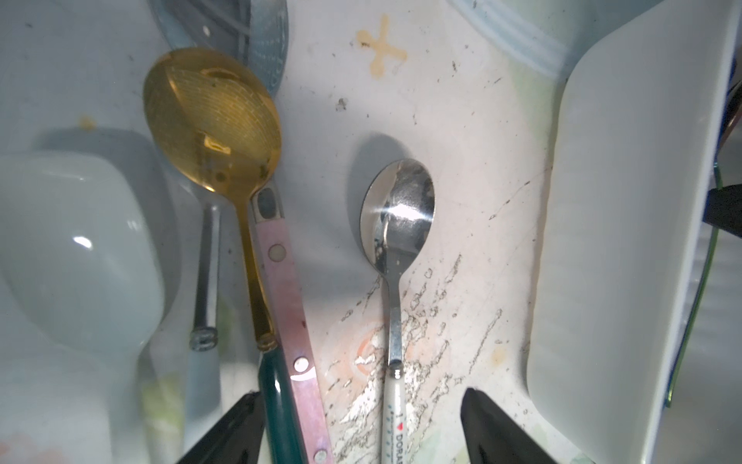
Which of the silver spoon at (398, 212) or the pink-handled utensil at (281, 282) would come nearer the other if slid leftward in the camera's view? Answer in JSON.
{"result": "the silver spoon"}
If a text caption were centered exactly between the white ceramic spoon at (72, 249) and the pink-handled utensil at (281, 282), on which side of the caption would the white ceramic spoon at (72, 249) be: left or right? Answer in JSON.
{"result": "left"}
Suppose you tipped the photo onto its side so its top edge faced right. Which of the silver spoon at (398, 212) or the pink-handled utensil at (281, 282) would sit nearer the left edge? Answer in JSON.
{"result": "the pink-handled utensil"}
After giving the photo a quarter turn to the right, is the gripper below or above the green handle at (211, 120)? Answer in JSON.
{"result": "below"}
Coming at the silver spoon at (398, 212) from the same side as the white ceramic spoon at (72, 249): is that the left or right in the camera image? Answer in JSON.
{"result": "left"}
